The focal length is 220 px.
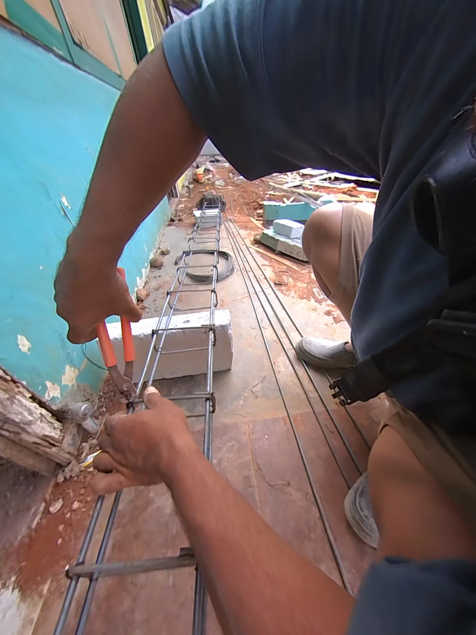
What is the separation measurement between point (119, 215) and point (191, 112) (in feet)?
0.45

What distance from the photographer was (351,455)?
0.51 meters

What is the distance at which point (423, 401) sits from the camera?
0.697 ft

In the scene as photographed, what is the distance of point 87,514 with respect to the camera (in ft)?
1.52

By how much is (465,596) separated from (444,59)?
1.025 ft

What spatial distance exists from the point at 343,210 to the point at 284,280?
0.67 m

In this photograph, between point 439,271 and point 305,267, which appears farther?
point 305,267

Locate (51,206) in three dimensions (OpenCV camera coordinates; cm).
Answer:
(-49.5, -29.5, 57.0)

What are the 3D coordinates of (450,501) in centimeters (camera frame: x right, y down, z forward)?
(15.4, 13.3, 15.6)

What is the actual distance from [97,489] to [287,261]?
1.26m

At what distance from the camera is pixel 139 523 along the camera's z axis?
17.89 inches

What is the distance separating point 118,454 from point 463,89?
465 mm

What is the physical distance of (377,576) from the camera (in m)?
0.13

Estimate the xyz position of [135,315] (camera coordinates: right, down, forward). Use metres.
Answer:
(-0.171, -0.003, 0.357)

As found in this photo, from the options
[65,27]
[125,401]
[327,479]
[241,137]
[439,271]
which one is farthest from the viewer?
[65,27]

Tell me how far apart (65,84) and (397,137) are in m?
1.07

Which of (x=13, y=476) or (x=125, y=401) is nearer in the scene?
(x=125, y=401)

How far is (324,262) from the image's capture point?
49.5cm

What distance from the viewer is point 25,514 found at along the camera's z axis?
472 millimetres

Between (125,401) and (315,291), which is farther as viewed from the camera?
(315,291)

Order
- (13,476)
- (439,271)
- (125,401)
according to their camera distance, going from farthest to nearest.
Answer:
1. (13,476)
2. (125,401)
3. (439,271)

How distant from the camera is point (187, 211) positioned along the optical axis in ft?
7.47

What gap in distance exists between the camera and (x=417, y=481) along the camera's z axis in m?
0.18
